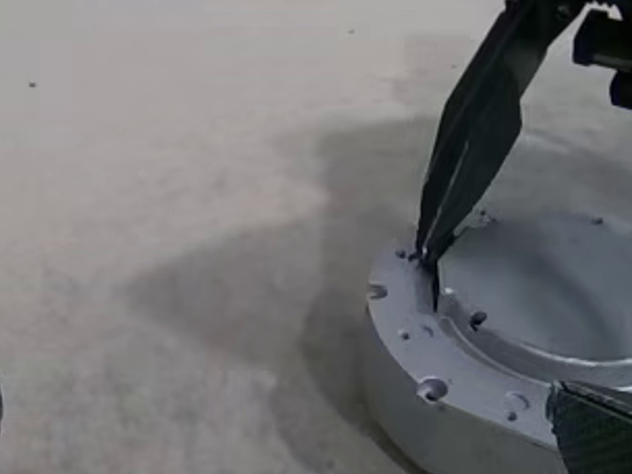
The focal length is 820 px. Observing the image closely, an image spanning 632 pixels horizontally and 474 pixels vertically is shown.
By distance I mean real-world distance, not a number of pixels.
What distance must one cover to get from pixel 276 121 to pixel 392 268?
16.2 centimetres

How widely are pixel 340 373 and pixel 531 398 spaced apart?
0.063m

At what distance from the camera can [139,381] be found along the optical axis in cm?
23.2

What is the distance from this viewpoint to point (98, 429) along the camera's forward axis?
218 millimetres

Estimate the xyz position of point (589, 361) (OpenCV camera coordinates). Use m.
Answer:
(0.061, 0.028, 0.191)

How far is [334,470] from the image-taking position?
0.213m

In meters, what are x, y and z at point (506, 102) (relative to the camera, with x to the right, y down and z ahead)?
(0.050, -0.035, 0.230)

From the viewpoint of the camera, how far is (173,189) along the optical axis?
1.050ft

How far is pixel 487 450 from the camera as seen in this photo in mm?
187

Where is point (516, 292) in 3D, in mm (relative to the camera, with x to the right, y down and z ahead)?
(50, 14, 210)

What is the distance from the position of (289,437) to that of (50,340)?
3.19 inches

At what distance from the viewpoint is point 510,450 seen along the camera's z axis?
0.605ft

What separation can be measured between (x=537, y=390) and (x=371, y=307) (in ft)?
0.144

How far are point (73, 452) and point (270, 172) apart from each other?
0.506ft

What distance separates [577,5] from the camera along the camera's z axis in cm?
22.8

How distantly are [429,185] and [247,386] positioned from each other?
0.244 feet

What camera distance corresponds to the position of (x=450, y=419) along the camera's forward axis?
188mm

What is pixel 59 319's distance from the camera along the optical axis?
0.253 m
